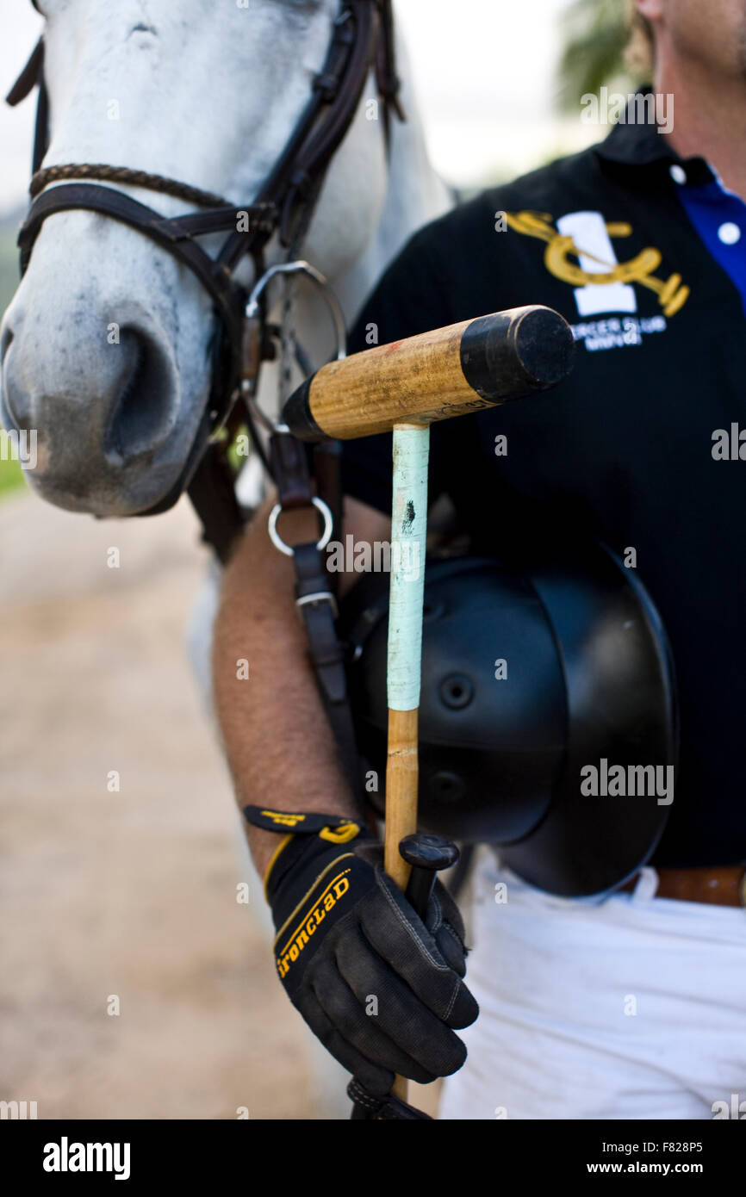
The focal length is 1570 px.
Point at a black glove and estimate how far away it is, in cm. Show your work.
Location: (364, 953)
Edges: (280, 812), (436, 1075)
Apparent span = √((436 - 280)² + (1075 - 812)²) = 306 px
Real span ≈ 19.4 cm
Distance from the camera = focal length × real span / apparent span = 1570 × 19.4 / 306 = 99.5 cm
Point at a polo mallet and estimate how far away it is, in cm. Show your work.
Location: (408, 413)
Edges: (396, 1095), (438, 329)
Apparent span = √((438 - 396)² + (1095 - 329)²) = 767 px
Real span ≈ 46.4 cm
Distance from the camera = focal length × real span / apparent span = 1570 × 46.4 / 767 = 95.0 cm
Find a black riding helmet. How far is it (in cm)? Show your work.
Location: (527, 709)
Edges: (438, 561), (628, 877)
Apparent span = √((628 - 438)² + (877 - 561)²) = 369 px
Real span ≈ 28.0 cm
Distance from the camera = focal length × real span / apparent span = 1570 × 28.0 / 369 = 119.1 cm
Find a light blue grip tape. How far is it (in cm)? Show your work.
Location: (406, 564)
Edges: (404, 710), (411, 425)
Apparent span = √((411 - 404)² + (710 - 425)²) = 285 px
Real span ≈ 17.5 cm
Distance from the camera = focal length × real span / apparent span = 1570 × 17.5 / 285 = 96.4 cm
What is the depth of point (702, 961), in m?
1.229
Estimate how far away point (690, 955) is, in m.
1.236
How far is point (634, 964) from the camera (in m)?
1.259
